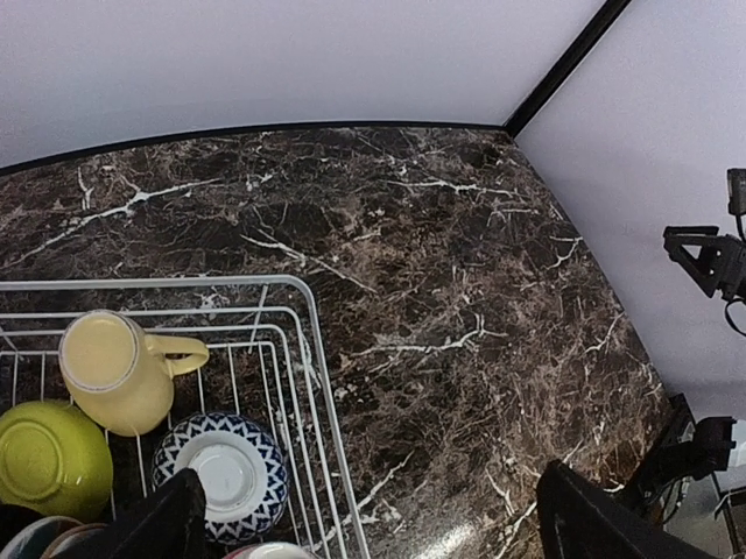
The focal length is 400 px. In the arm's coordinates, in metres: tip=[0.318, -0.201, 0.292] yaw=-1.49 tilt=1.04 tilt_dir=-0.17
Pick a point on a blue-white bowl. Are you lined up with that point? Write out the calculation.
Blue-white bowl: at (234, 454)
Going straight down, the gripper lands at: (258, 500)
Offset right in the image ≈ -0.020 m
Offset up in the image ≈ 0.031 m
Image right, in the arm's axes = (cos(yaw), sin(yaw)) = (cos(-1.49), sin(-1.49)) = (0.081, -0.997)
Image up, in the arm's axes = (-sin(yaw), cos(yaw)) = (0.997, 0.081)
Move = offset right × image right + offset up × image up = -0.020 × (0.081, -0.997) + 0.031 × (0.997, 0.081) = (0.029, 0.022) m
Target = tip + move = (0.318, -0.201) + (0.029, 0.022) = (0.347, -0.179) m
Distance to move = √(0.029² + 0.022²) = 0.036 m
Lined up (within 0.02 m)? 0.036 ≥ 0.02, so no
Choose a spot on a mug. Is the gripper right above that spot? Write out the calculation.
Mug: at (118, 367)
Going straight down, the gripper lands at: (258, 500)
Offset right in the image ≈ -0.103 m
Offset up in the image ≈ 0.066 m
Image right, in the arm's axes = (cos(yaw), sin(yaw)) = (cos(-1.49), sin(-1.49)) = (0.081, -0.997)
Image up, in the arm's axes = (-sin(yaw), cos(yaw)) = (0.997, 0.081)
Move = offset right × image right + offset up × image up = -0.103 × (0.081, -0.997) + 0.066 × (0.997, 0.081) = (0.057, 0.108) m
Target = tip + move = (0.318, -0.201) + (0.057, 0.108) = (0.375, -0.093) m
Distance to move = √(0.057² + 0.108²) = 0.122 m
Lined up (within 0.02 m)? 0.122 ≥ 0.02, so no
